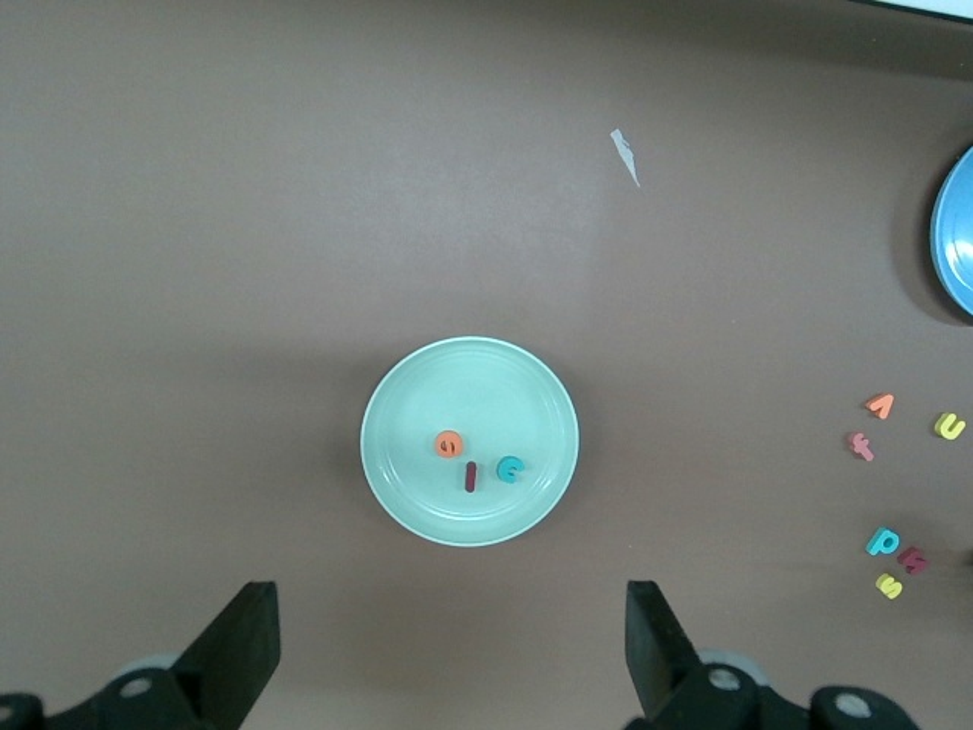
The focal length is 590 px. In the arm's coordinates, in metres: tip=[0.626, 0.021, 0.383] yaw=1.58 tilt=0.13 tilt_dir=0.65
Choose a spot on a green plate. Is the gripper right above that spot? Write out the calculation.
Green plate: at (456, 380)
Where the gripper would land: (445, 359)
Error right in the picture ≈ 0.010 m
Error up in the picture ≈ -0.021 m
Picture right, in the arm's axes = (cos(yaw), sin(yaw)) = (cos(1.58), sin(1.58)) = (-0.009, 1.000)
Picture up, in the arm's axes = (-sin(yaw), cos(yaw)) = (-1.000, -0.009)
Move = error right · picture right + error up · picture up = 0.010 · (-0.009, 1.000) + (-0.021) · (-1.000, -0.009) = (0.021, 0.010) m
New position = tip + move = (0.626, 0.021) + (0.021, 0.010) = (0.647, 0.031) m
Length of the move = √(0.021² + 0.010²) = 0.023 m
Lined up (within 0.02 m)? 0.023 ≥ 0.02, so no
